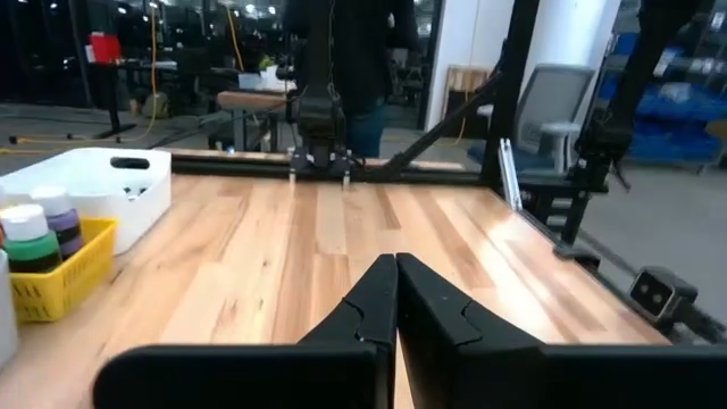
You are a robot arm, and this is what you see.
So which is further, point x=490, y=247 or point x=25, y=61? Format: JSON
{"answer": "point x=25, y=61"}
Which object, point x=687, y=141 or point x=172, y=181, has more distance to the camera? Format: JSON
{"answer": "point x=687, y=141"}
depth from camera for point x=471, y=71
Give it in meters. Format: JSON
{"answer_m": 4.54}
Quick check: how far is point x=25, y=61 from point x=471, y=71? Give it in meters. Format: JSON
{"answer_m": 5.44}
Which is closer to the camera if you compare point x=709, y=259 and point x=465, y=34? Format: JSON
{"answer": "point x=709, y=259"}
